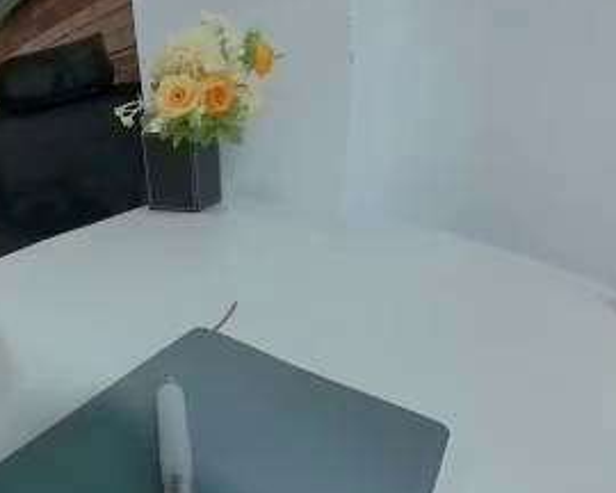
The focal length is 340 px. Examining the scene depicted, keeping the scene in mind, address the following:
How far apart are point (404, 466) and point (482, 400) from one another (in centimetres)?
8.8

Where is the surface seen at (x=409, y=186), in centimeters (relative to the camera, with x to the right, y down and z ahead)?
(14.2, -8.5, 52.2)

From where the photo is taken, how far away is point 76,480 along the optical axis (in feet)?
0.303

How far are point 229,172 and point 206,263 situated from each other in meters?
0.324

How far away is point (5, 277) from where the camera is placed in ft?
0.883

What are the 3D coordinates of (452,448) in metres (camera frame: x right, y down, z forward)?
(0.077, 0.091, 0.158)

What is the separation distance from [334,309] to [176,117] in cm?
24.4

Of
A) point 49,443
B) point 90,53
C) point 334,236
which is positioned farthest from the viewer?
point 90,53

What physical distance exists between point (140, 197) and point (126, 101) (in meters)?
0.236

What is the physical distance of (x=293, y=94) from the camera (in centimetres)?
53.9

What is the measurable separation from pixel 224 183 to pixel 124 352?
0.477 metres

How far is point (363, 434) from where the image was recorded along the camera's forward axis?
143 millimetres

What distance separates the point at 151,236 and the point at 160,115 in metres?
0.147

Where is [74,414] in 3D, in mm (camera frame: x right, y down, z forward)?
(-108, 78, 124)

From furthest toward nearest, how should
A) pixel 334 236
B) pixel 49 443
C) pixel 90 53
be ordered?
pixel 90 53
pixel 334 236
pixel 49 443

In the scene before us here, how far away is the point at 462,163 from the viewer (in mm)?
517

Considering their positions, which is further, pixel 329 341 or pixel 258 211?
pixel 258 211

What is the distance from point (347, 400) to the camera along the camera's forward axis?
0.527 ft

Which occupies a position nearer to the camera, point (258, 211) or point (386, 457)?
point (386, 457)

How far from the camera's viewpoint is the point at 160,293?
10.35 inches

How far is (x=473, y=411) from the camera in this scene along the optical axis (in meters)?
0.184

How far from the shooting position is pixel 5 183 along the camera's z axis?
27.69 inches

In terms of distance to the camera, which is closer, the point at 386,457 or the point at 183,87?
the point at 386,457
